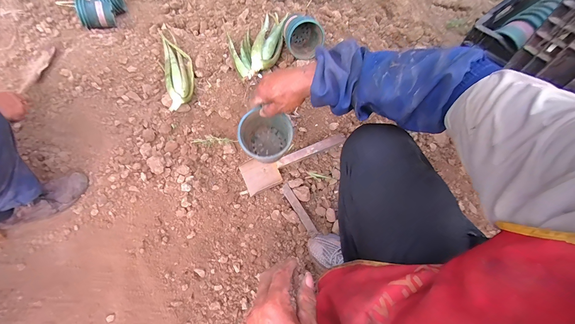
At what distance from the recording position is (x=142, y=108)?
0.77 metres

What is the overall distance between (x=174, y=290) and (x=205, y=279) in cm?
7.6

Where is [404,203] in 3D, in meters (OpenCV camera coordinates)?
(0.179, 0.064, 0.386)

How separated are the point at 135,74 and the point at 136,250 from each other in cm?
52.5

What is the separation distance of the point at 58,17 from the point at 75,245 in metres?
0.86

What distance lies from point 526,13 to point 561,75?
148 mm

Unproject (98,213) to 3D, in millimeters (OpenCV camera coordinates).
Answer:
(-519, 141, 697)

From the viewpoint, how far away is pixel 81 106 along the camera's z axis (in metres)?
0.72

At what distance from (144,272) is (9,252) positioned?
1.201ft

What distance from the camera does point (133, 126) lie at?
73.0cm

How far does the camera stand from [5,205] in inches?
23.12

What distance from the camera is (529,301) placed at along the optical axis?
189 millimetres

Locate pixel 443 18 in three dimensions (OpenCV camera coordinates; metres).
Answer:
(0.449, -0.412, 0.728)

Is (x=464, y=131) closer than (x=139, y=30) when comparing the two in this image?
Yes

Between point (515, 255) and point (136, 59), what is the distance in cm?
98.0

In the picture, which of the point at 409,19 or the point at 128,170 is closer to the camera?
the point at 128,170

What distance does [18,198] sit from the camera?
595 millimetres

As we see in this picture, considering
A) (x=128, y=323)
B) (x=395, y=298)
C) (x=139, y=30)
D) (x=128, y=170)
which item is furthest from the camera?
(x=139, y=30)

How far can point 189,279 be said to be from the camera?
62.4cm

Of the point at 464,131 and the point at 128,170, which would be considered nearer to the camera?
the point at 464,131

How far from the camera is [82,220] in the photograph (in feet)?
2.26

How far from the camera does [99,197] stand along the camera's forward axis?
2.268 feet

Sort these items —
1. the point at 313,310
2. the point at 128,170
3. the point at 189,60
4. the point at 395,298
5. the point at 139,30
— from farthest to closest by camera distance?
the point at 139,30 > the point at 189,60 > the point at 128,170 > the point at 395,298 > the point at 313,310
